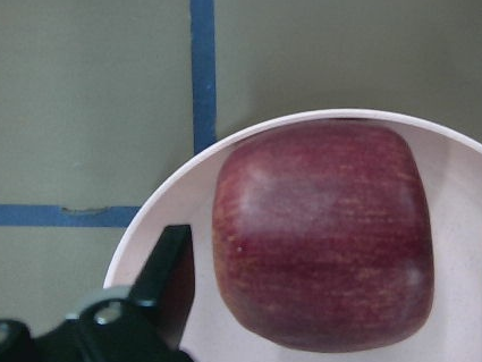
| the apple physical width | 2.5 inches |
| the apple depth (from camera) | 5.8 inches |
